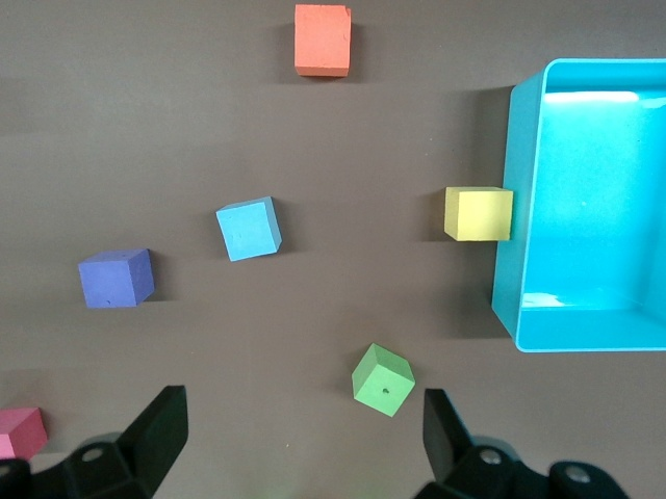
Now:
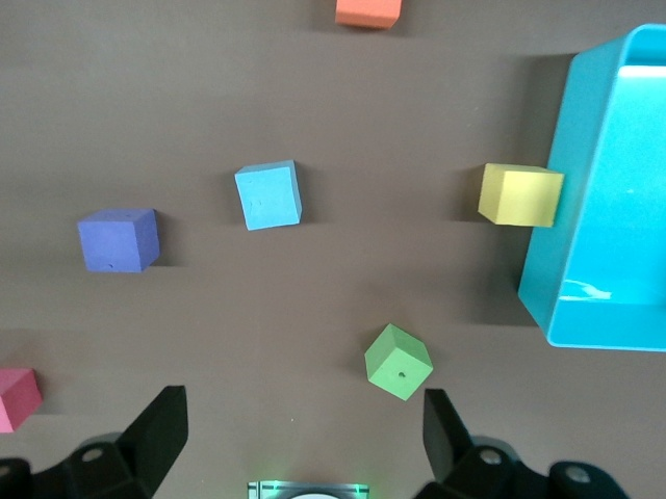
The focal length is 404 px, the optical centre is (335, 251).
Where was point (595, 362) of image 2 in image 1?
[576, 369]
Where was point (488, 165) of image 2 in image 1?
[448, 189]
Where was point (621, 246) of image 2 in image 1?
[583, 255]
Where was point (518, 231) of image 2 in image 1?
[484, 246]
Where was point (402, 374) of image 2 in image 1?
[386, 390]
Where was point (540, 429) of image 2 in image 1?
[532, 441]
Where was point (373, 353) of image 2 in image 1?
[358, 373]
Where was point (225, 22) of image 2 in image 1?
[203, 81]
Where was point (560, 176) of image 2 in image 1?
[510, 193]
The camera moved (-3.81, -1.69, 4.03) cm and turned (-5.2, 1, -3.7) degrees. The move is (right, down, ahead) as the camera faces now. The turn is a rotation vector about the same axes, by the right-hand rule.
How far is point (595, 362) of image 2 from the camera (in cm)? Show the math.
In image 1: (576, 369)
Lens distortion: small
Corrected for the turn = (576, 369) rotated by (5.2, -1, 3.7) degrees = (554, 344)
Disparity in x = 554 - 595 = -41 px
Pixels from centre = 554 - 335 = 219 px
Depth = (focal length * move right - pixels from centre * move ahead) / disparity = (404 * (-3.81) - 219 * 4.03) / (-41) = (-1539.24 - 882.57) / (-41) = -2421.81 / (-41) = 59.1 cm
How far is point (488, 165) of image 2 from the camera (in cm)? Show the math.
In image 1: (448, 189)
Lens distortion: small
Corrected for the turn = (448, 189) rotated by (5.2, -1, 3.7) degrees = (447, 159)
Disparity in x = 447 - 488 = -41 px
Pixels from centre = 447 - 335 = 112 px
Depth = (focal length * move right - pixels from centre * move ahead) / disparity = (404 * (-3.81) - 112 * 4.03) / (-41) = (-1539.24 - 451.36) / (-41) = -1990.6 / (-41) = 48.6 cm
